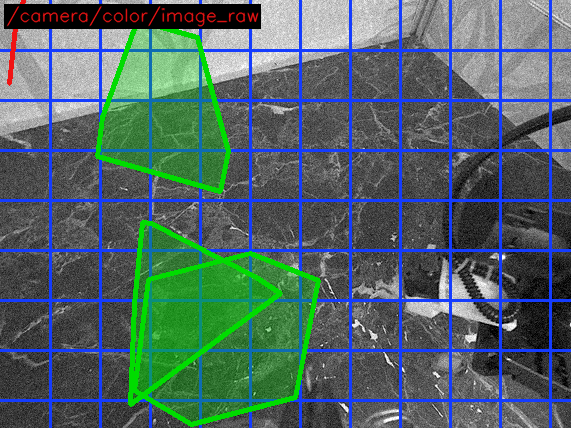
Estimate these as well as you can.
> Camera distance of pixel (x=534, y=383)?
Along the camera's viewing axis, pixel (x=534, y=383) is 26.4 cm out.
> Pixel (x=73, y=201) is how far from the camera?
The depth of pixel (x=73, y=201) is 48.8 cm.
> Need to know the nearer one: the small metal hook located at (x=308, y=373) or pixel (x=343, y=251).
Between pixel (x=343, y=251) and the small metal hook located at (x=308, y=373), the nearer to the camera turns out to be the small metal hook located at (x=308, y=373).
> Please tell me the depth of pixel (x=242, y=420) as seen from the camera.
Seen from the camera, pixel (x=242, y=420) lies at a depth of 36.9 cm.
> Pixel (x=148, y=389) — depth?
From where the picture was taken, pixel (x=148, y=389) is about 37.7 cm away.
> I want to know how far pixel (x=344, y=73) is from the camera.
The distance from the camera to pixel (x=344, y=73) comes out to 70.8 cm.
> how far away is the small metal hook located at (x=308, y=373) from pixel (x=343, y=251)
Taking depth into account, pixel (x=343, y=251) and the small metal hook located at (x=308, y=373) are 15.7 cm apart.
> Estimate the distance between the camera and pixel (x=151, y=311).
Looking through the camera, pixel (x=151, y=311) is about 42.0 cm away.
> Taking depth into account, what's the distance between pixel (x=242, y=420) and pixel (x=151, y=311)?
The estimated distance from pixel (x=151, y=311) to pixel (x=242, y=420) is 15.2 cm.
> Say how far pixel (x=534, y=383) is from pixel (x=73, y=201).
Measured point to point, pixel (x=534, y=383) and pixel (x=73, y=201) are 54.1 cm apart.
